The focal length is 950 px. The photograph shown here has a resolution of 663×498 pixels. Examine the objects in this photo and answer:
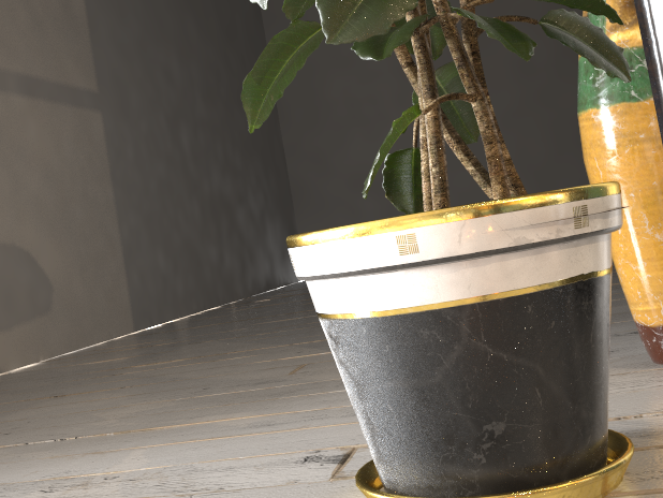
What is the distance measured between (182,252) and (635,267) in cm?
400

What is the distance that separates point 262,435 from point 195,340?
203 cm

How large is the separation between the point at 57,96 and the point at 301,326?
165 cm

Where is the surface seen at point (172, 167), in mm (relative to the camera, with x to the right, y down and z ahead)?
(-902, -458, 5319)

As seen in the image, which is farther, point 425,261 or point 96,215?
point 96,215

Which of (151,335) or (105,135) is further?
(105,135)

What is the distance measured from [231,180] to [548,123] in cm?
256

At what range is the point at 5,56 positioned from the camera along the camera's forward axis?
377 centimetres

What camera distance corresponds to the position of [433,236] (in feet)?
2.84

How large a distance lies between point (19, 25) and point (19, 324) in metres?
1.28

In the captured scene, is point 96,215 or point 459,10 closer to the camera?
point 459,10

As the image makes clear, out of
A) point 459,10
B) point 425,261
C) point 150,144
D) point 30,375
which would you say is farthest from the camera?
point 150,144

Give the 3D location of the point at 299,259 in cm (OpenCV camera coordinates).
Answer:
(-3, 1, 98)

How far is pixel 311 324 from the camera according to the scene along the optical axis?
3.39 m

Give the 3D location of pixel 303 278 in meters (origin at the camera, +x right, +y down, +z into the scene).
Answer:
(-0.03, 0.03, 0.99)

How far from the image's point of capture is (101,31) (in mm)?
4676

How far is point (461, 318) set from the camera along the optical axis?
0.89 m

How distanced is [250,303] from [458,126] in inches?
172

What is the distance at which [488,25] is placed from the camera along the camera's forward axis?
2.98 ft

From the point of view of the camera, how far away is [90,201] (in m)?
4.30

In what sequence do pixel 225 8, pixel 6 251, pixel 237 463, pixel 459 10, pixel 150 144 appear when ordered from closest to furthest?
pixel 459 10 < pixel 237 463 < pixel 6 251 < pixel 150 144 < pixel 225 8

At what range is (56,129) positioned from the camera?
161 inches

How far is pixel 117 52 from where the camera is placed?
4.83m
